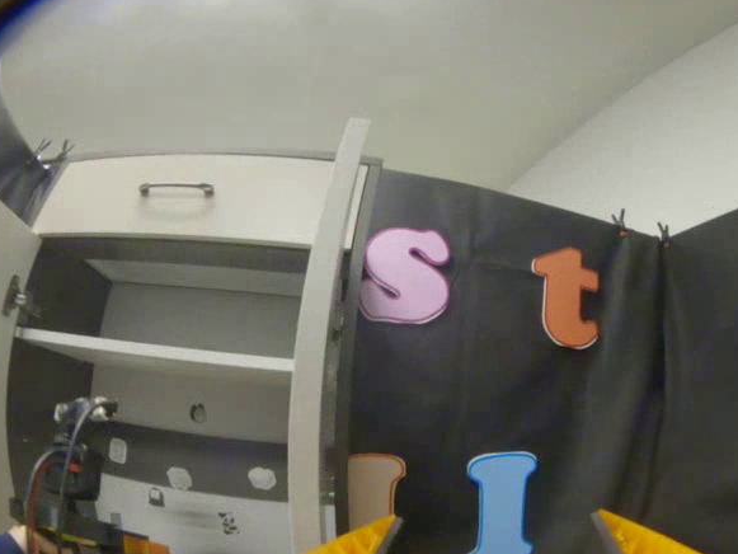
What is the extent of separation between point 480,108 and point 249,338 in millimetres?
1942

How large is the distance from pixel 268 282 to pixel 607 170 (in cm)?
157.5

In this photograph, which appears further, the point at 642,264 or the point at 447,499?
the point at 642,264

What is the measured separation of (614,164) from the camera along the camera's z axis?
1.523 m

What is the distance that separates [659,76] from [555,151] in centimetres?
83.0

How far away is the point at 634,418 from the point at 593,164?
1.465 metres

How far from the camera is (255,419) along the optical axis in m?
0.665

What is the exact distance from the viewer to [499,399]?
29.54 inches

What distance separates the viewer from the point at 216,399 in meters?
0.675

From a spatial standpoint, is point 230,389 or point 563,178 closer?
point 230,389

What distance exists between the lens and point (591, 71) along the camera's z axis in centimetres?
161.1

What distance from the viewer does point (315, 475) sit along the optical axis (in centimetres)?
17.3

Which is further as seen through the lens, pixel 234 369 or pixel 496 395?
pixel 496 395

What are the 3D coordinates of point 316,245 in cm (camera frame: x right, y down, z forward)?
(-2.9, -2.0, 22.6)

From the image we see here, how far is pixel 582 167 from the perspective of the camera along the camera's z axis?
1775mm

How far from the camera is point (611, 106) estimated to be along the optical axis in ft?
5.669

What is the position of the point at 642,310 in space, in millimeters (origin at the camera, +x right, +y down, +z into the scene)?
(679, 76, 859)
